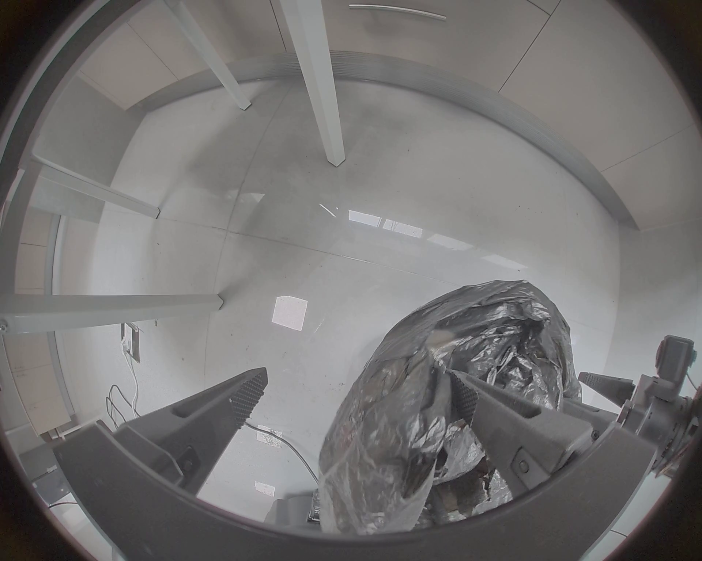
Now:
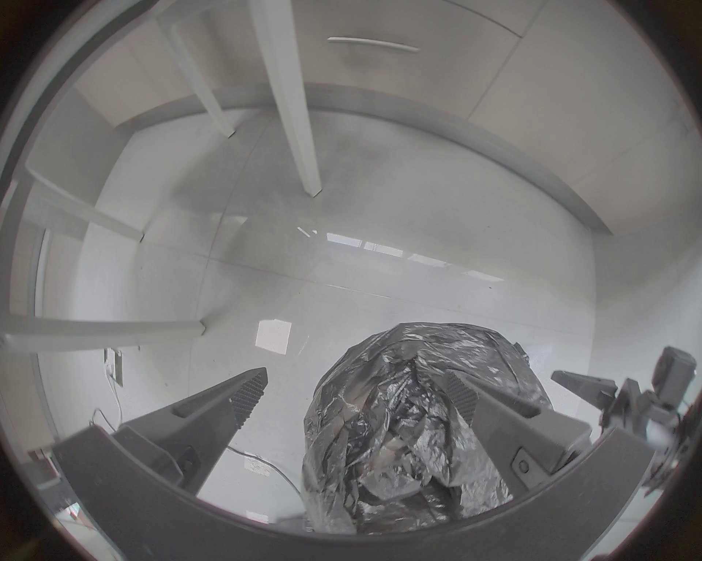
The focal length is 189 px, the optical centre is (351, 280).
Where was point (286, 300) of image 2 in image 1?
[306, 273]
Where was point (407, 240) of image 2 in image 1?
[434, 215]
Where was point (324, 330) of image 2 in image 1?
[345, 305]
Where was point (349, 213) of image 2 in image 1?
[373, 184]
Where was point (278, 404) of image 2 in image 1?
[294, 380]
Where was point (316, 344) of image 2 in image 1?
[336, 320]
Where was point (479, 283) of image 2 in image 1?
[506, 265]
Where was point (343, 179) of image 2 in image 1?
[367, 150]
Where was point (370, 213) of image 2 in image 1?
[395, 185]
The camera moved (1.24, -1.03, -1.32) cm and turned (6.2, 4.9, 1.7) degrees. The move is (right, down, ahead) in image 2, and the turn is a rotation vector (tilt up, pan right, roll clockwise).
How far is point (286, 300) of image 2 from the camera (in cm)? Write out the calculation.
Match in image 1: (306, 273)
Lens distortion: small
Without the rotation = (306, 273) rotated by (-6.2, -4.9, -1.7) degrees = (288, 295)
Parallax in y = 295 - 300 = -5 px, too small to triangulate
Depth ≈ 34.0 cm
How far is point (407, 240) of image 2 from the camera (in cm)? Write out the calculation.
Match in image 1: (434, 215)
Lens distortion: too large to triangulate
Depth ≈ 36.8 cm
